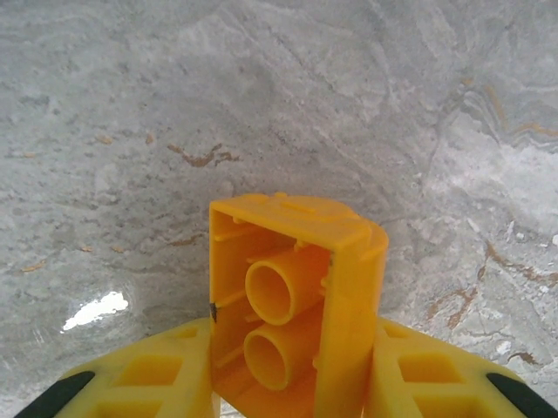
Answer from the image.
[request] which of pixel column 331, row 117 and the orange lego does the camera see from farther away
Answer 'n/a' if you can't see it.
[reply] Pixel column 331, row 117
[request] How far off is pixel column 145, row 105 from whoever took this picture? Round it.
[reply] ~3 inches
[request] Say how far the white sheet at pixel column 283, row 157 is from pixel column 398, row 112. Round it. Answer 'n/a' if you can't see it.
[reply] n/a
